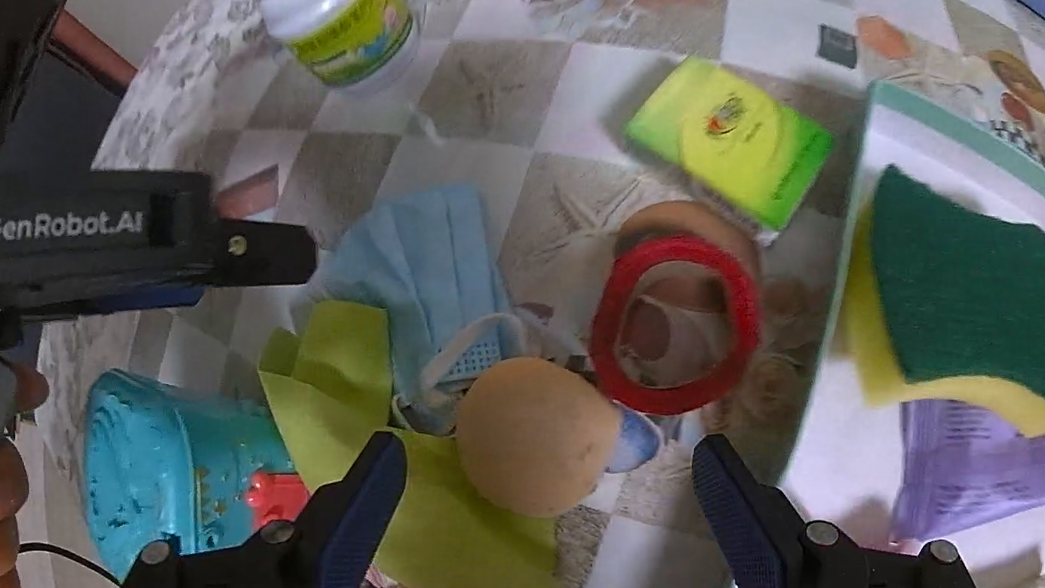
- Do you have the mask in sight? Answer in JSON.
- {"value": true}
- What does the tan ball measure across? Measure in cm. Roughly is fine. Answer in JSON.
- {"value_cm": 5}
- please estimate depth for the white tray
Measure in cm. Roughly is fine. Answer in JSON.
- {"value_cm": 12}
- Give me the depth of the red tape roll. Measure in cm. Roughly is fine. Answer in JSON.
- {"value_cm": 15}
